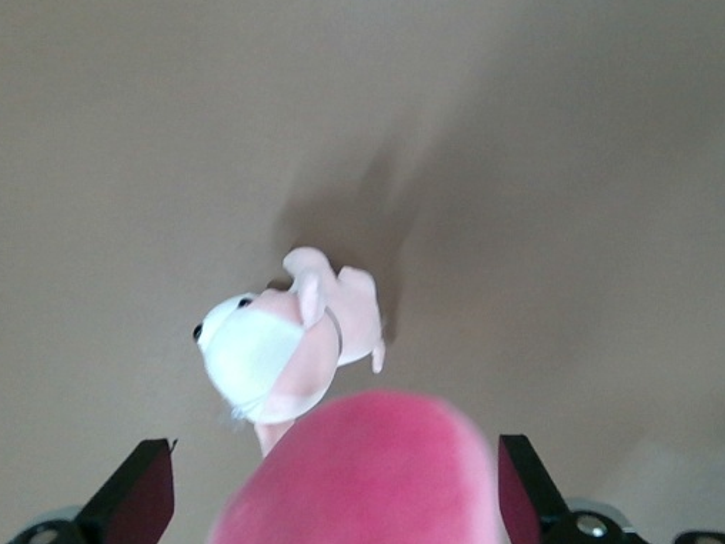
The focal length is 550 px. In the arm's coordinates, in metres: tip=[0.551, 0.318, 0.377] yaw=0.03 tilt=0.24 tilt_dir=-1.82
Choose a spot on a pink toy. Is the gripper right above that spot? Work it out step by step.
Pink toy: at (274, 347)
Where the gripper would land: (382, 170)
Gap right in the picture ≈ -0.074 m
Gap up in the picture ≈ -0.100 m
Picture right, in the arm's axes = (cos(yaw), sin(yaw)) = (cos(0.03), sin(0.03)) = (1.000, 0.030)
Picture up, in the arm's axes = (-sin(yaw), cos(yaw)) = (-0.030, 1.000)
Move = gap right × picture right + gap up × picture up = -0.074 × (1.000, 0.030) + (-0.100) × (-0.030, 1.000) = (-0.071, -0.102) m
Goal = tip + move = (0.551, 0.318) + (-0.071, -0.102) = (0.480, 0.216) m
Distance to move = √((-0.071)² + (-0.102)²) = 0.124 m
Lined up (within 0.02 m)? 0.124 ≥ 0.02, so no
